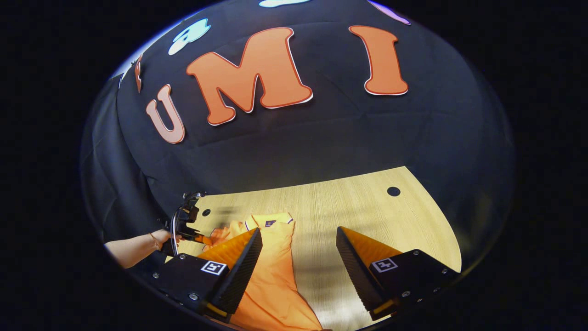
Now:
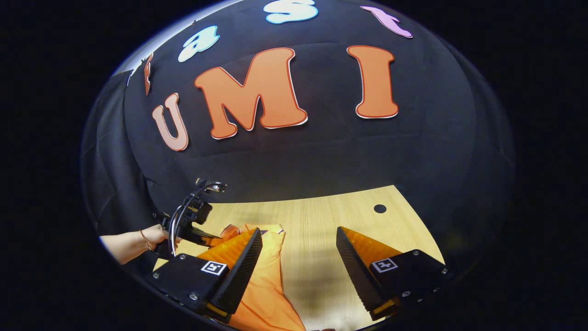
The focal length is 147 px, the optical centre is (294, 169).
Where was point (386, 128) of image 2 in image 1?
[396, 105]
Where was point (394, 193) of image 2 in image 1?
[406, 174]
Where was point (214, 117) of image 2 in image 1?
[210, 102]
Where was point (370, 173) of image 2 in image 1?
[382, 153]
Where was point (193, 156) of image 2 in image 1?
[191, 147]
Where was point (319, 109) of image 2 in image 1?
[324, 85]
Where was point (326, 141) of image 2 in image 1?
[334, 119]
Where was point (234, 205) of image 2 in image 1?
[239, 194]
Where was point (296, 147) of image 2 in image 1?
[301, 127]
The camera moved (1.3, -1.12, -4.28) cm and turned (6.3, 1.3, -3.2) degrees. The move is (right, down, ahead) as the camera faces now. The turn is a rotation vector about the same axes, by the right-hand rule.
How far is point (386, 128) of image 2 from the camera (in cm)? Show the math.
Same point in image 1: (396, 105)
Lens distortion: too large to triangulate
Depth by eye ≈ 41.1 cm
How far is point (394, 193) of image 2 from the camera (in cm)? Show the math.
Same point in image 1: (406, 174)
Lens distortion: too large to triangulate
Depth by eye ≈ 52.8 cm
